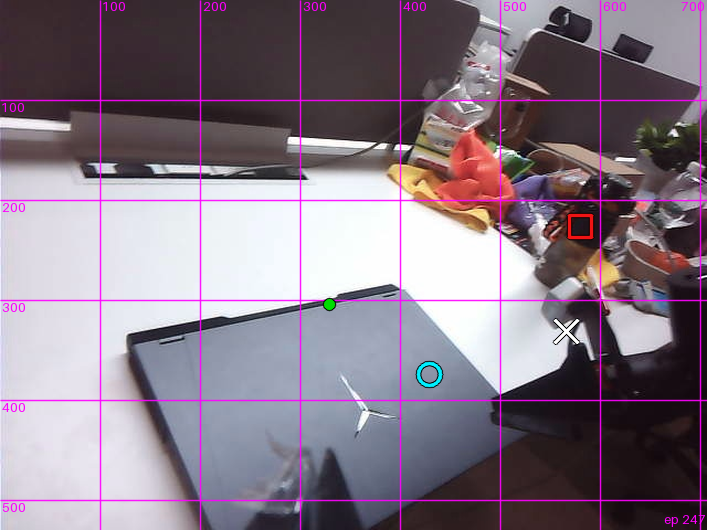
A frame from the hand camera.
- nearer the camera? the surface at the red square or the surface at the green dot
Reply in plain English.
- That would be the surface at the green dot.
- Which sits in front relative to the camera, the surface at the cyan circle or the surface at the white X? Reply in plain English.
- The closer one is the surface at the cyan circle.
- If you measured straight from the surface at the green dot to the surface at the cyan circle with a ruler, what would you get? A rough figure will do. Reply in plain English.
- My estimate is 15 centimetres.
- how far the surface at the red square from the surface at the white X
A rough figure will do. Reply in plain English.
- Estimated: 19 centimetres.
